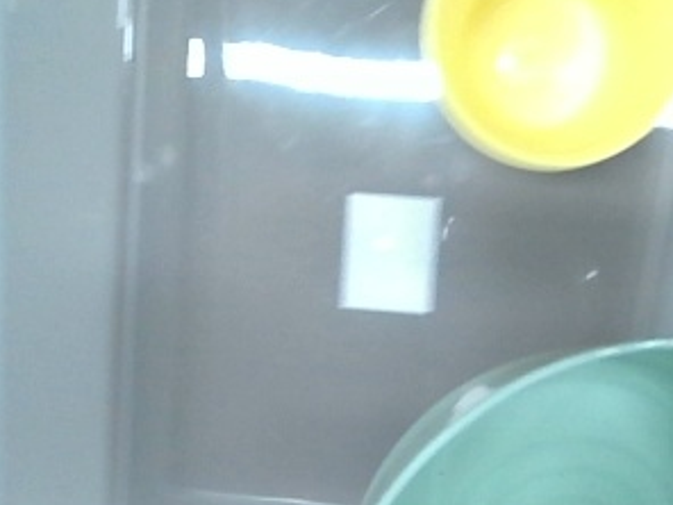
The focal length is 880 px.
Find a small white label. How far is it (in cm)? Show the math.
Position in the image: (389, 251)
Edge pixels: (386, 313), (393, 197)
Span in the image = sqrt((393 - 386)^2 + (313 - 197)^2) = 116 px
Real span: about 4.6 cm
Depth = focal length * real span / span in the image = 880 * 4.6 / 116 = 34.9 cm
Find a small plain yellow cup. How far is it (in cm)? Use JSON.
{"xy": [558, 23], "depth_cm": 32.3}
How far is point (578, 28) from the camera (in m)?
0.322
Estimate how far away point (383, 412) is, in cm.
36.7
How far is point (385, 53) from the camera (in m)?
0.335
